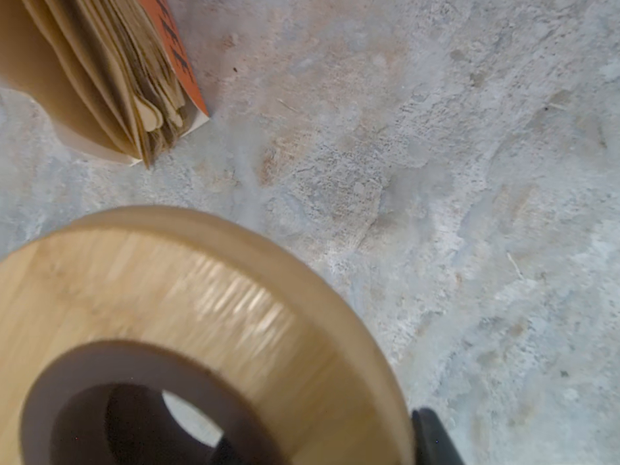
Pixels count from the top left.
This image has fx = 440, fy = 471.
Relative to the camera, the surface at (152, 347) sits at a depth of 7.8 cm.
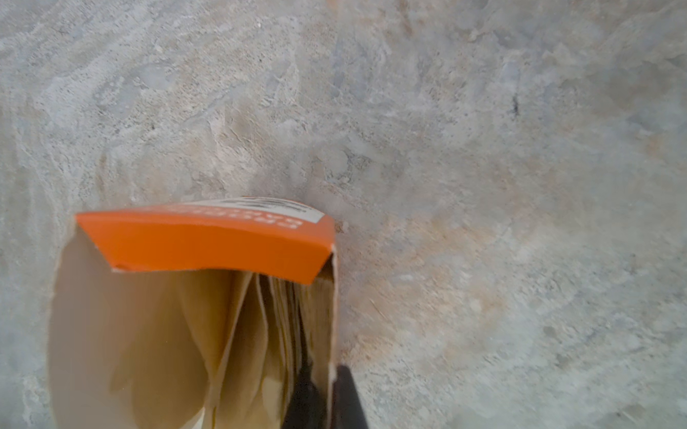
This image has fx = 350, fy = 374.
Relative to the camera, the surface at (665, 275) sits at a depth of 16.9 cm.
